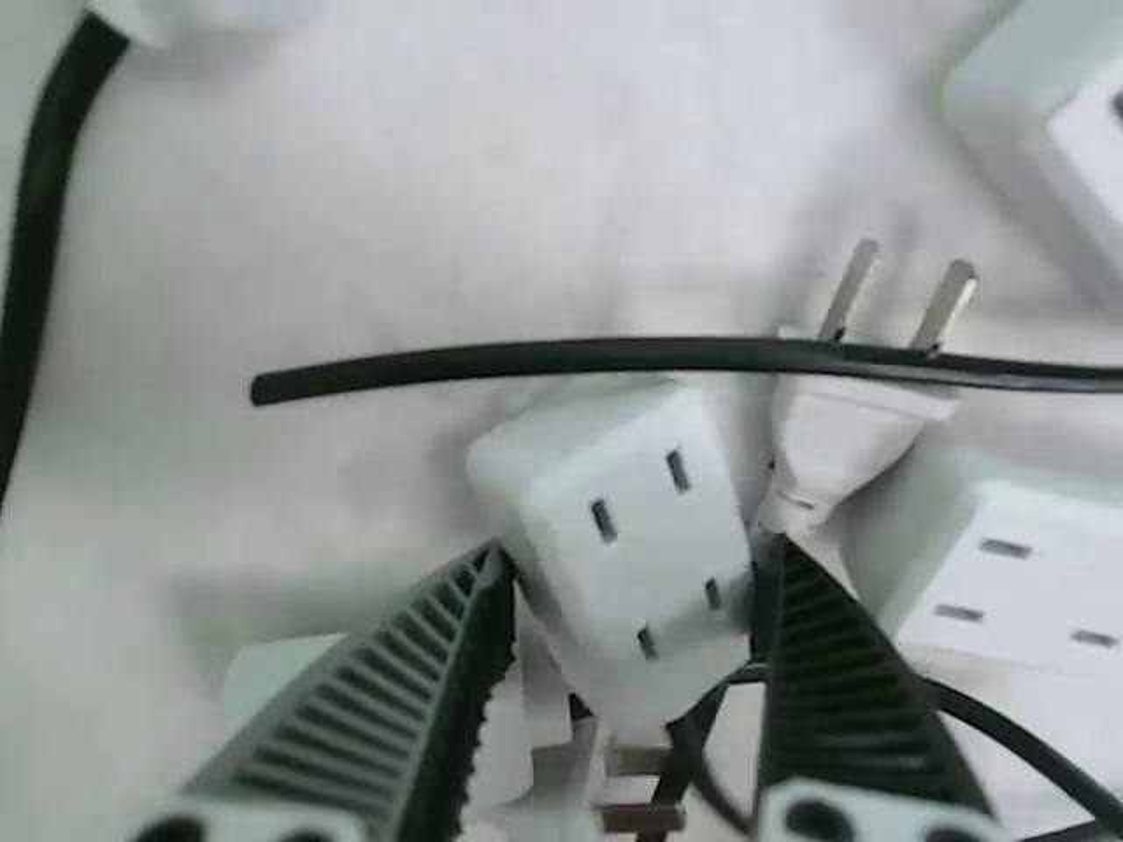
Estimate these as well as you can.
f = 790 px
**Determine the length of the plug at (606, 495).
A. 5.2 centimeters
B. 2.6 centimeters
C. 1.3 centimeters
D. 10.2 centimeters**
A

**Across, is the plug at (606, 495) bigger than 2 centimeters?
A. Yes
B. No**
A

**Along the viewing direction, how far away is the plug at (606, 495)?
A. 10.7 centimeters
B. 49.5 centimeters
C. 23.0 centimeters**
A

